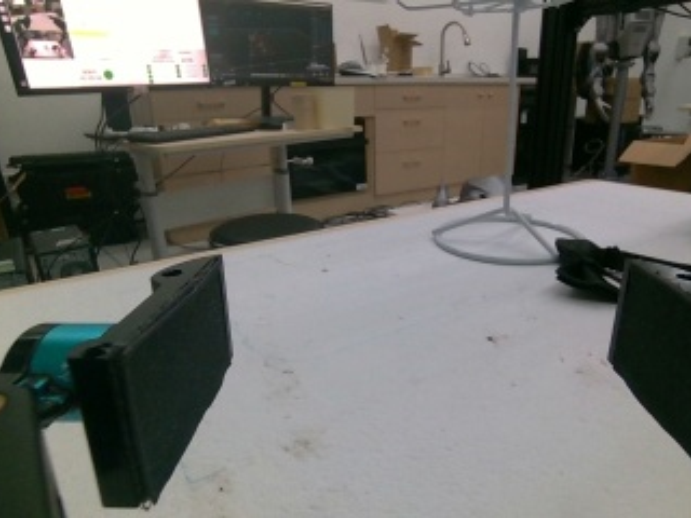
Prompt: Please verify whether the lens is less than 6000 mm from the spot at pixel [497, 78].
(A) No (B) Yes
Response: (B) Yes

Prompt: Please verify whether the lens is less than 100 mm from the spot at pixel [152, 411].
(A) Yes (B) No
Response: (A) Yes

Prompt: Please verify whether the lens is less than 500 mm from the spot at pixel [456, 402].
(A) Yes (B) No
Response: (A) Yes

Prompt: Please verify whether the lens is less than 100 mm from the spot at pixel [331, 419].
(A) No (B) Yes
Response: (A) No

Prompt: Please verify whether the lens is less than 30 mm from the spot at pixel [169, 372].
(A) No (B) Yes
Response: (A) No

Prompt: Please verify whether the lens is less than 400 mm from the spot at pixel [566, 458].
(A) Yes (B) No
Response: (A) Yes

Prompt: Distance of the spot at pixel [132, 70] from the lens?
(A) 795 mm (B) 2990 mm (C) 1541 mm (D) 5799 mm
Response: (C) 1541 mm

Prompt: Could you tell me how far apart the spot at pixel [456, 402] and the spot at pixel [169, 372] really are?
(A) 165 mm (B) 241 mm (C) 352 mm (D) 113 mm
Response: (A) 165 mm

